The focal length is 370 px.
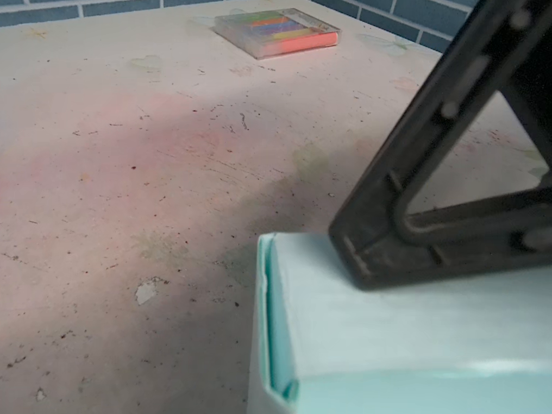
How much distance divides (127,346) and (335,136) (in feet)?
0.80

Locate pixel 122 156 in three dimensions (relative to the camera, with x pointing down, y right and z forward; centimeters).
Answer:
(-3.5, -11.7, 27.4)

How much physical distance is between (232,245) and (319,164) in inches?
4.43

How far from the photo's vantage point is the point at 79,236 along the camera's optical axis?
21.2 centimetres

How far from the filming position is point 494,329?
73 mm

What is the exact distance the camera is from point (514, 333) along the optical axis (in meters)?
0.07

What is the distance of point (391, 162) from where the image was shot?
0.07 m

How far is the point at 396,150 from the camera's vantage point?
7.3 cm

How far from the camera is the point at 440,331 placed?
7.1 cm

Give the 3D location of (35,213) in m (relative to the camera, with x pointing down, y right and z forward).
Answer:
(0.004, -0.148, 0.219)

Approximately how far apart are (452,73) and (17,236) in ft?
0.76

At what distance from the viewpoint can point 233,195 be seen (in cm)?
25.8

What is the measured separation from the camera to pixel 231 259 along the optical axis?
0.704 ft

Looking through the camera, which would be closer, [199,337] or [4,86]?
[199,337]

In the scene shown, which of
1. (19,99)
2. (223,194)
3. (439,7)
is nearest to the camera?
(223,194)

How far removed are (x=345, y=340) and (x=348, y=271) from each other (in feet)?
0.06

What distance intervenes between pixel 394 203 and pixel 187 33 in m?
0.47

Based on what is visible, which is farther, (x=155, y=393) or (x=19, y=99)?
(x=19, y=99)

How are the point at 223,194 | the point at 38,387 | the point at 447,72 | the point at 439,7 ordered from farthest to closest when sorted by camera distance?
the point at 439,7
the point at 223,194
the point at 38,387
the point at 447,72

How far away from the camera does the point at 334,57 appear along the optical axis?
48.9cm

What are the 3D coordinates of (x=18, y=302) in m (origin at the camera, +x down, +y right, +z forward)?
(0.045, -0.129, 0.176)

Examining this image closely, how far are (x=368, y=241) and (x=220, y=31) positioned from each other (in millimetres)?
470
